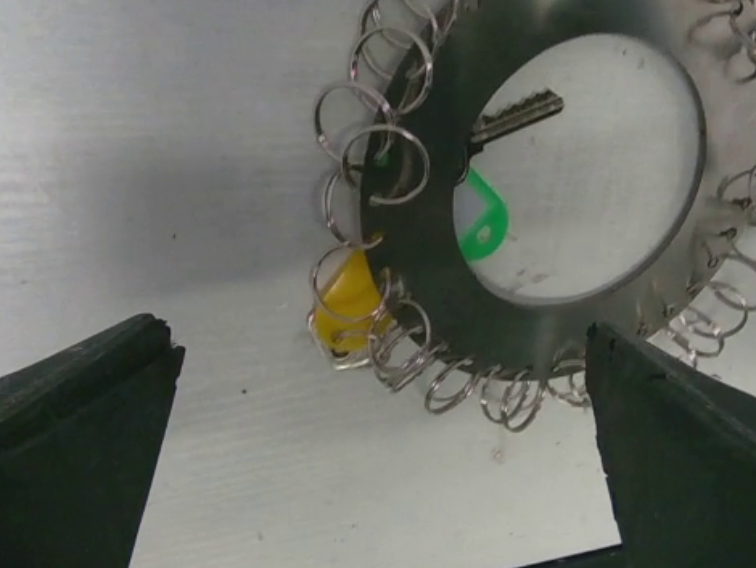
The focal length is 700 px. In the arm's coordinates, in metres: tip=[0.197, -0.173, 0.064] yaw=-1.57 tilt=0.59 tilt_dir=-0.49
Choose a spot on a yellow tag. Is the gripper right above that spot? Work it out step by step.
Yellow tag: at (349, 295)
Spot straight below the gripper: (325, 241)
Offset right in the image ~ 0.007 m
Offset up in the image ~ -0.016 m
Image right, in the arm's axes = (cos(yaw), sin(yaw)) = (cos(-1.57), sin(-1.57)) = (0.001, -1.000)
Image up, in the arm's axes = (-sin(yaw), cos(yaw)) = (1.000, 0.001)
Move = offset right * image right + offset up * image up = 0.007 * (0.001, -1.000) + (-0.016) * (1.000, 0.001) = (-0.016, -0.007) m
New position = tip + move = (0.197, -0.173) + (-0.016, -0.007) = (0.181, -0.180) m
Length of the move = sqrt((-0.016)**2 + (-0.007)**2) = 0.017 m
Lined up (within 0.02 m)? 0.017 < 0.02, so yes
